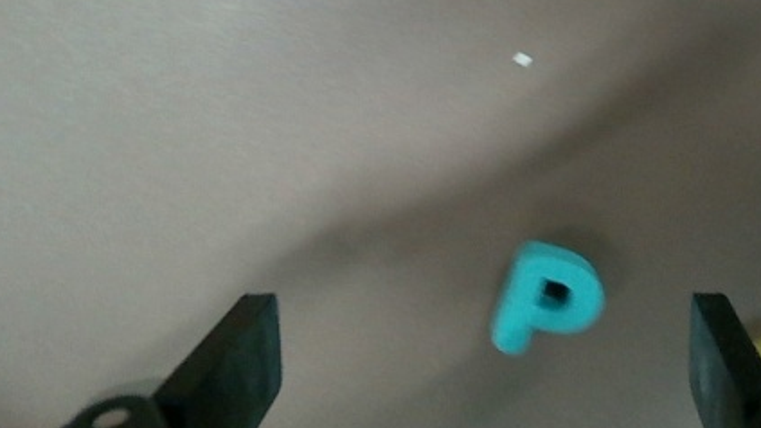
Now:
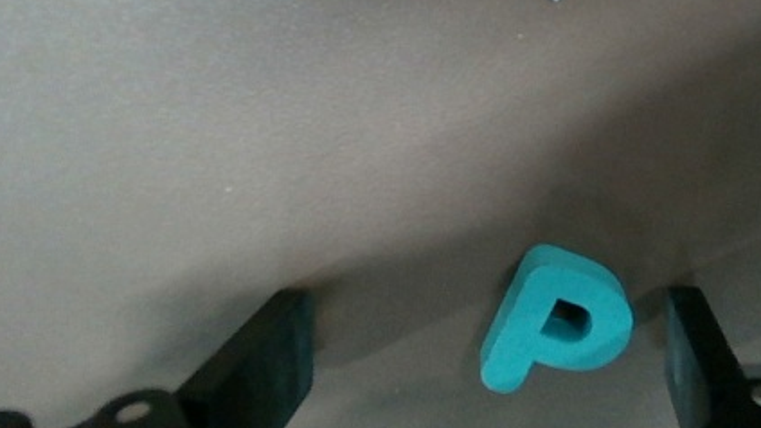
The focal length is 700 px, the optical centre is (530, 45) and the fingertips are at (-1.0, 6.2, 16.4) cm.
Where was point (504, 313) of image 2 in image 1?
[505, 291]
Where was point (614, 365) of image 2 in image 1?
[595, 330]
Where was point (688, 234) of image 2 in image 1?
[643, 227]
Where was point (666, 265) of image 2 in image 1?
[626, 251]
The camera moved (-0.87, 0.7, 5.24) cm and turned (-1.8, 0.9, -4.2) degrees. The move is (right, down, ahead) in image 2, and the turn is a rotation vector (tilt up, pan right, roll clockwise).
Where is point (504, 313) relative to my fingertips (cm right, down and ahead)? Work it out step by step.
Same point in image 1: (505, 291)
Lens distortion: small
With the camera's turn undone = (505, 291) rotated by (1.8, -0.9, 4.2) degrees = (477, 264)
Shift in y = 264 - 313 = -49 px
Pixels from centre = 264 - 45 = 219 px
Depth = (focal length * move down - pixels from centre * move ahead) / shift = (700 * 0.7 - 219 * 5.24) / (-49) = (490 - 1147.56) / (-49) = -657.56 / (-49) = 13.4 cm
Right of the camera = (x - centre x) * depth / focal length = (504 - 530) * 13.4 / 700 = -0.5 cm
Down from the camera = (y - centre y) * depth / focal length = (313 - 45) * 13.4 / 700 = 5.1 cm
From the fingertips = (right, down, depth) - fingertips = (-0.5, 5.1, 13.4) - (-1.0, 6.2, 16.4) = (0.5, -1.1, -3.0) cm
Between the fingers? maybe
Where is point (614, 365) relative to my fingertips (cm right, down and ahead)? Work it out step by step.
Same point in image 1: (595, 330)
Lens distortion: small
With the camera's turn undone = (595, 330) rotated by (1.8, -0.9, 4.2) degrees = (563, 308)
Shift in y = 308 - 365 = -57 px
Pixels from centre = 308 - 45 = 263 px
Depth = (focal length * move down - pixels from centre * move ahead) / shift = (700 * 0.7 - 263 * 5.24) / (-57) = (490 - 1378.12) / (-57) = -888.12 / (-57) = 15.6 cm
Right of the camera = (x - centre x) * depth / focal length = (614 - 530) * 15.6 / 700 = 1.9 cm
Down from the camera = (y - centre y) * depth / focal length = (365 - 45) * 15.6 / 700 = 7.1 cm
From the fingertips = (right, down, depth) - fingertips = (1.9, 7.1, 15.6) - (-1.0, 6.2, 16.4) = (2.9, 0.9, -0.8) cm
Between the fingers? maybe
